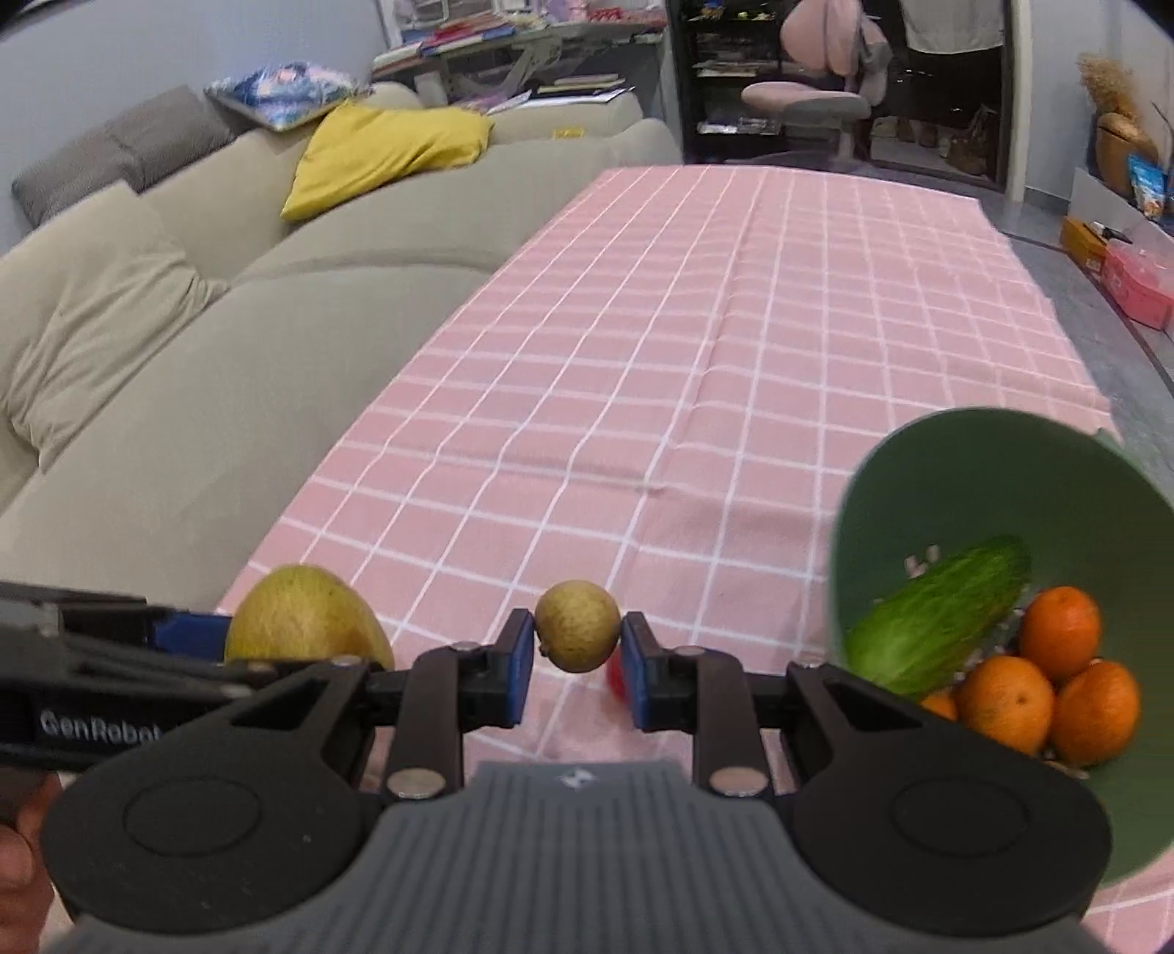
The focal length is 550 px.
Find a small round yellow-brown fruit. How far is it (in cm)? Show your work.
Location: (577, 626)
Opposite edges: (577, 580), (577, 673)
Size in the image = 673 − 580 = 93 px
Physical size ≈ 2.4 cm
Distance from the camera = focal length × physical size / size in the image = 550 × 2.4 / 93 = 14.2 cm
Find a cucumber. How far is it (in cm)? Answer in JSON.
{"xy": [940, 617], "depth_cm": 13.9}
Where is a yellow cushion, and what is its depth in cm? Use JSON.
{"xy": [381, 151], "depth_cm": 95.0}
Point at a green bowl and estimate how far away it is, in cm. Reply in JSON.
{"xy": [954, 478], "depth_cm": 20.5}
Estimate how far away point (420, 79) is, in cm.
137.4
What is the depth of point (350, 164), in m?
0.943
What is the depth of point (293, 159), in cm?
96.7
